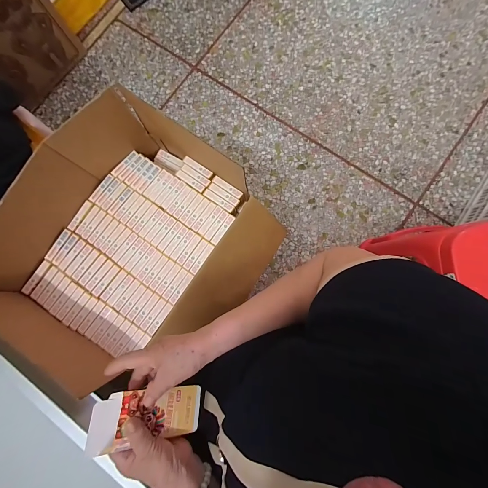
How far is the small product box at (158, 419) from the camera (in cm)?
36.9
